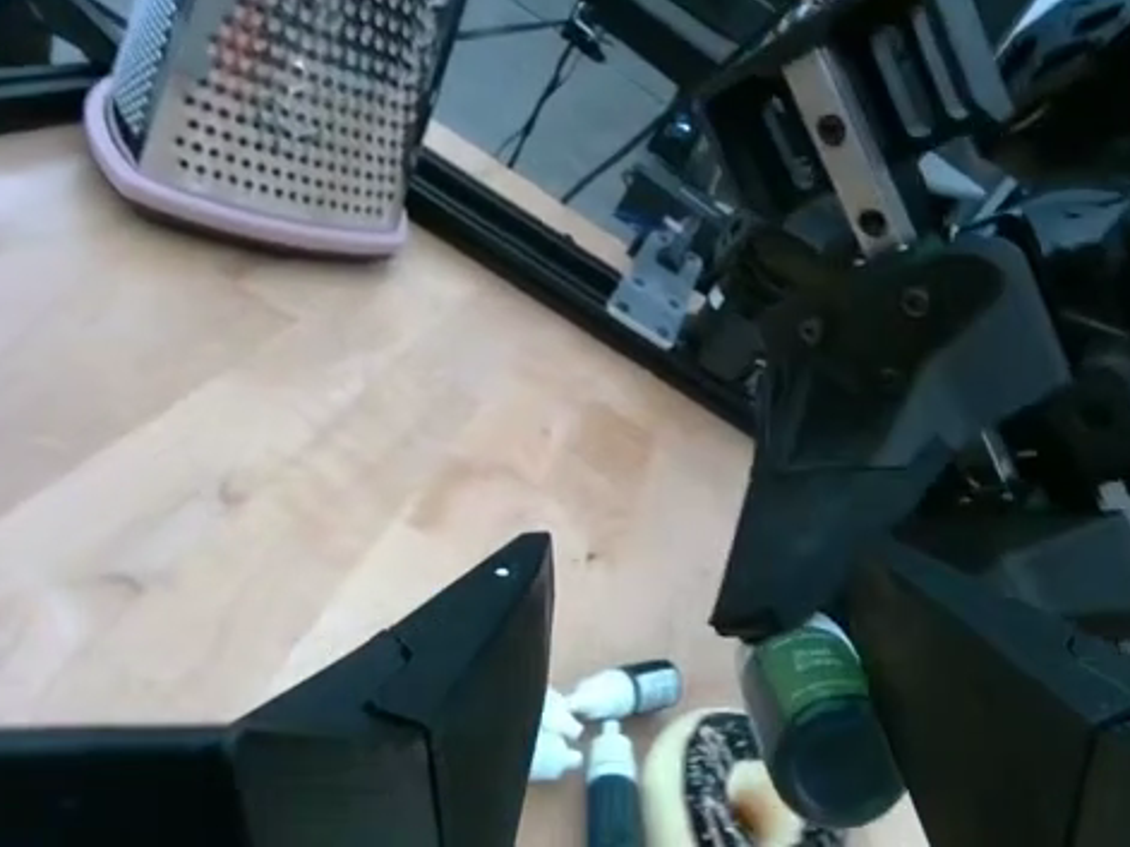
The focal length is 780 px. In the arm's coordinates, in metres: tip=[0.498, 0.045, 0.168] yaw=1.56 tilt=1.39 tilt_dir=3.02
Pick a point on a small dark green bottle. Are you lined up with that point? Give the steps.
Small dark green bottle: at (819, 728)
Going straight down, the gripper lands: below the picture
Offset right in the picture ≈ 0.018 m
Offset up in the picture ≈ -0.020 m, ignoring height (the point only appears above the landing spot because of the viewpoint)
Picture right, in the arm's axes = (cos(yaw), sin(yaw)) = (cos(1.56), sin(1.56)) = (0.011, 1.000)
Picture up, in the arm's axes = (-sin(yaw), cos(yaw)) = (-1.000, 0.011)
Move = offset right × picture right + offset up × picture up = 0.018 × (0.011, 1.000) + (-0.020) × (-1.000, 0.011) = (0.020, 0.018) m
Target = tip + move = (0.498, 0.045) + (0.020, 0.018) = (0.518, 0.063) m
Distance to move = √(0.020² + 0.018²) = 0.027 m
Lined up (within 0.02 m)? 0.027 ≥ 0.02, so no
